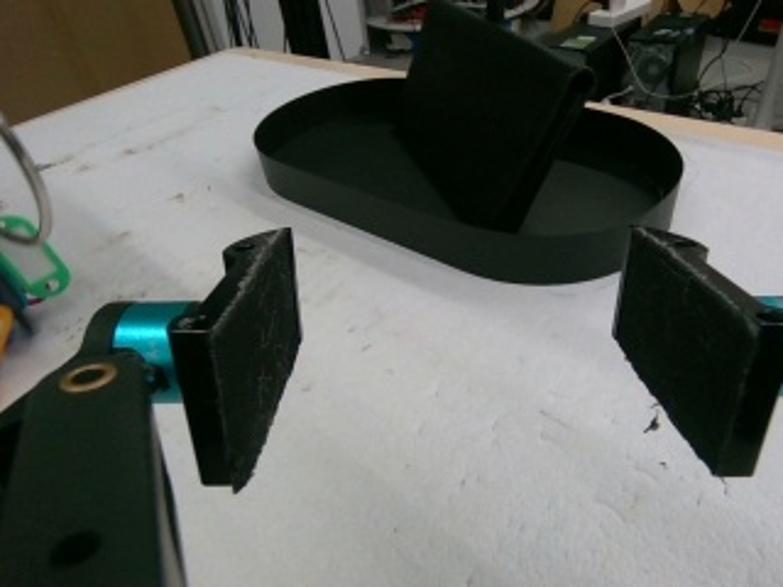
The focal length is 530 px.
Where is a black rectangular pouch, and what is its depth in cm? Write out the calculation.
Position in the image: (493, 94)
Opposite edges: (438, 192), (516, 37)
Size in pixels = sqrt((516 - 438)**2 + (192 - 37)**2) = 174 px
Actual size ~ 10.2 cm
Distance from the camera = focal length * actual size / size in pixels = 530 * 10.2 / 174 = 31.1 cm
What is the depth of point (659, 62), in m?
1.50
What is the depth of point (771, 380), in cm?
7.3
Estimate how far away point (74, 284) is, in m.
0.31
